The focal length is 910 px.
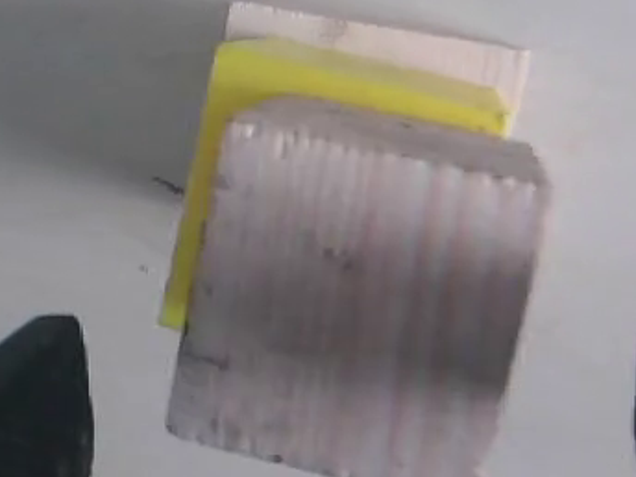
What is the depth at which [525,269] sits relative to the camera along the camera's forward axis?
5.37 inches

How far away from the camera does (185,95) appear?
0.33 metres

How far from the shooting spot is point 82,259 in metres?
0.35

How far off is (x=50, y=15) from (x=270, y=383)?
0.23 metres

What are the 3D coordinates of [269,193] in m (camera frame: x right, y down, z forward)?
(-0.008, -0.007, 0.141)

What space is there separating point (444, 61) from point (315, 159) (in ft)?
0.35

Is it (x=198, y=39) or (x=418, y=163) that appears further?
(x=198, y=39)

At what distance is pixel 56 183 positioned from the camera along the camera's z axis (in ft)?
1.13

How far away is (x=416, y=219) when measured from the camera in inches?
5.43

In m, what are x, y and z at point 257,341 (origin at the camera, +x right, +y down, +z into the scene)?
(-0.009, 0.016, 0.147)

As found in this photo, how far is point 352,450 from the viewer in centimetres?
14.9

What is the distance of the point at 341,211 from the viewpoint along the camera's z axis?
0.14m

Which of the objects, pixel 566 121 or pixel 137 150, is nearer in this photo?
pixel 566 121

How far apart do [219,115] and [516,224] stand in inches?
2.88

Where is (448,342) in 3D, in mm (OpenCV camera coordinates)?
(20, 16, 141)

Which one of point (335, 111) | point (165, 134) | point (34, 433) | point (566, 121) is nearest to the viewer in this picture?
point (34, 433)

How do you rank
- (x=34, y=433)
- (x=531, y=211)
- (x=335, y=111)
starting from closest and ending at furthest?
1. (x=34, y=433)
2. (x=531, y=211)
3. (x=335, y=111)

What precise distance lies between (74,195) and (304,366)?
21.8 cm

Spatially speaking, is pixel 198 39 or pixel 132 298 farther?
pixel 132 298

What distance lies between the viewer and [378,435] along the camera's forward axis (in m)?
0.15

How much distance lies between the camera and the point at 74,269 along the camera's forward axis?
35.0 centimetres

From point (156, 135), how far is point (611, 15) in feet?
0.54

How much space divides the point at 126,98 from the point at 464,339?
22.1 centimetres
